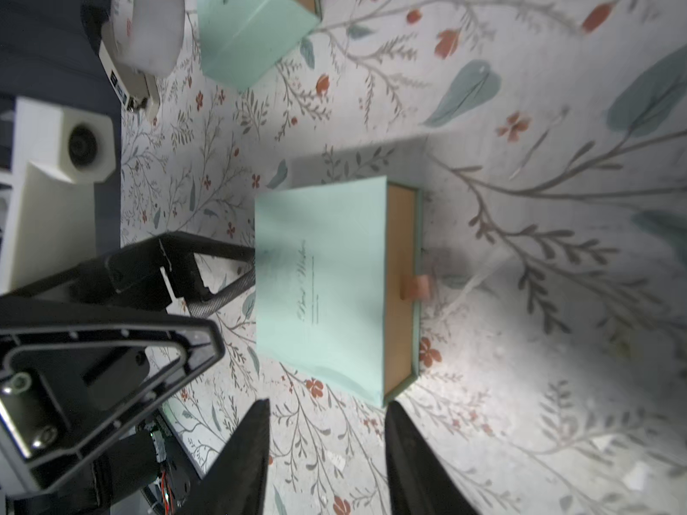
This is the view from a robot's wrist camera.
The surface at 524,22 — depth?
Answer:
11.5cm.
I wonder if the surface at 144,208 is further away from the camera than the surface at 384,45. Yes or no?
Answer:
Yes.
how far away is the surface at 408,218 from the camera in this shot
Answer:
13.8cm.
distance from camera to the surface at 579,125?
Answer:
10.8cm.
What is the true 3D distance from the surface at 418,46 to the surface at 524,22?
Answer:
4.4cm.
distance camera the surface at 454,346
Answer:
14.0cm.
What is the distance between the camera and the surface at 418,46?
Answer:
14.2cm.
